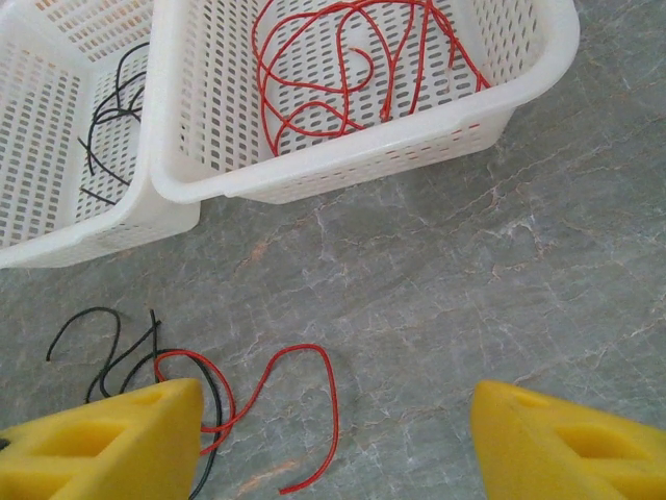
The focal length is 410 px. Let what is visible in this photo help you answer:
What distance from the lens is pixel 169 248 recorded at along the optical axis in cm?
39.5

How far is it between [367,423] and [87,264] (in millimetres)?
346

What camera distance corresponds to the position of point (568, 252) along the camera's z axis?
25.8cm

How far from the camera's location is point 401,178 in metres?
0.320

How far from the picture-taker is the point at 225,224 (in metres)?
0.377

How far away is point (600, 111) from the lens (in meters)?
0.276

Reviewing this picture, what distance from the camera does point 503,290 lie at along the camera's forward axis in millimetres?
267

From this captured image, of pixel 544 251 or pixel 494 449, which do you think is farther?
pixel 544 251

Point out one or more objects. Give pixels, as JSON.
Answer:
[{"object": "red cable", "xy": [334, 401]}, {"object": "black cable", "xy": [98, 309]}]

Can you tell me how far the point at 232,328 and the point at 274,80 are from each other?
0.785 feet

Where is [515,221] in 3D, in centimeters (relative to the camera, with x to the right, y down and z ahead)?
(12.2, -1.7, 27.6)

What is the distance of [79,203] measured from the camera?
0.463 metres

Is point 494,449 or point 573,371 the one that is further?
point 573,371

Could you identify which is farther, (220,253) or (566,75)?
(220,253)

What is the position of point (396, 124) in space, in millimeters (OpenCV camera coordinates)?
(31, -63, 210)

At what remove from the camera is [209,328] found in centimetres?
34.8

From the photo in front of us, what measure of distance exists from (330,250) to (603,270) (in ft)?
0.610

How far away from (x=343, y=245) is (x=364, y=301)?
0.049 meters
